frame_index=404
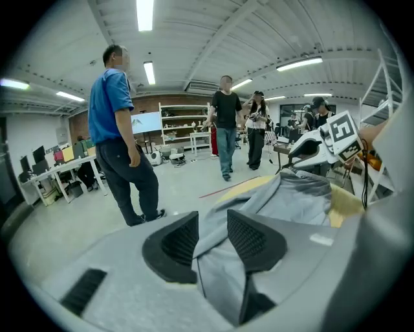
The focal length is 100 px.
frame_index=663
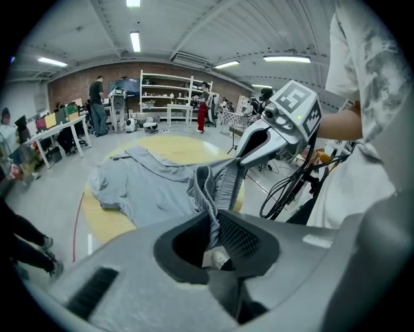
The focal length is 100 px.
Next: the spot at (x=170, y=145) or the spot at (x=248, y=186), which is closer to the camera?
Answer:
The spot at (x=170, y=145)
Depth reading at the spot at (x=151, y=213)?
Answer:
0.6 feet
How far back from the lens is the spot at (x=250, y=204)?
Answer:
3.8 feet
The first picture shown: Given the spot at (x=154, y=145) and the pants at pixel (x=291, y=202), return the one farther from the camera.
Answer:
The spot at (x=154, y=145)
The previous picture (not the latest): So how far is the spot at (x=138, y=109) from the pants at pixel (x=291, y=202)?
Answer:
16.6 feet
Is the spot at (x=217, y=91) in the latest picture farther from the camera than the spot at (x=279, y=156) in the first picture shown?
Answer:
Yes
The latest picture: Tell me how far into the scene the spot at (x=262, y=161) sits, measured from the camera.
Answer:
0.6 feet
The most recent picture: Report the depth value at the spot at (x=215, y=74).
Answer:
13.0 feet
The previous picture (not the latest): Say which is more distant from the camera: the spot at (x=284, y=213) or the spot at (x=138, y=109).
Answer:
The spot at (x=138, y=109)
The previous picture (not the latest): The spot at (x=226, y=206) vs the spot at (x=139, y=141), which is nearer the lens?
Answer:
The spot at (x=226, y=206)
